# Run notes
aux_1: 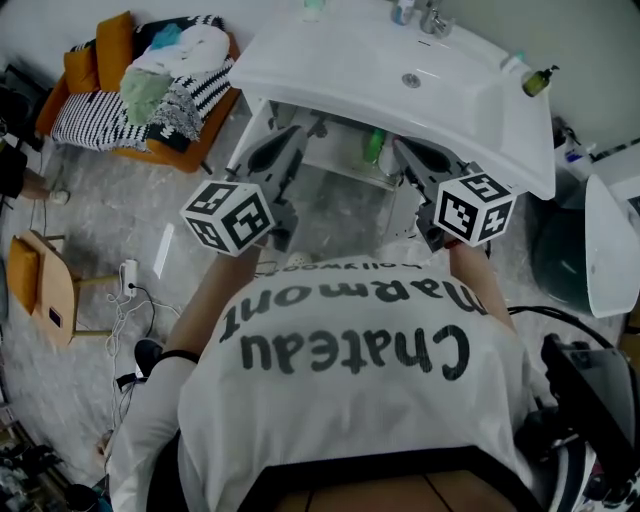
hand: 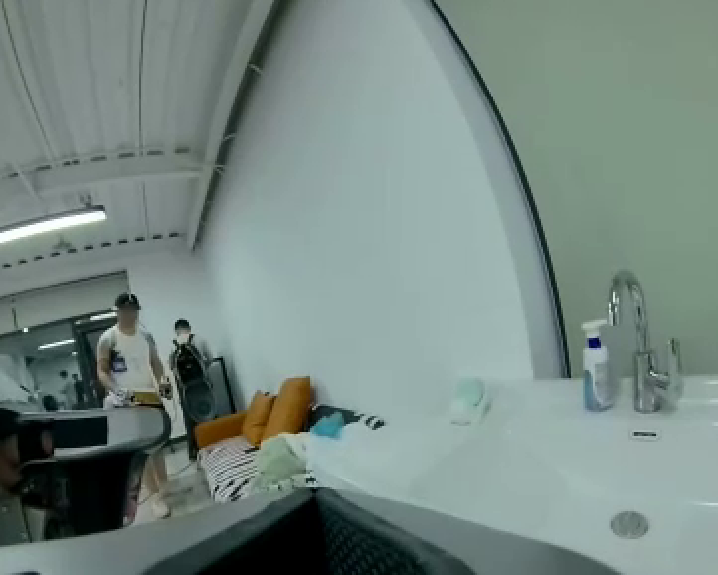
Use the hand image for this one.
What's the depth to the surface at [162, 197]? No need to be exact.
2.8m
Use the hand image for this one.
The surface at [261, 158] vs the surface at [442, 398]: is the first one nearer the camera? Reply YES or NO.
NO
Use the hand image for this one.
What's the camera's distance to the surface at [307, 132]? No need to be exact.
1.3m
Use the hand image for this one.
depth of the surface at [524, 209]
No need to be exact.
0.8m
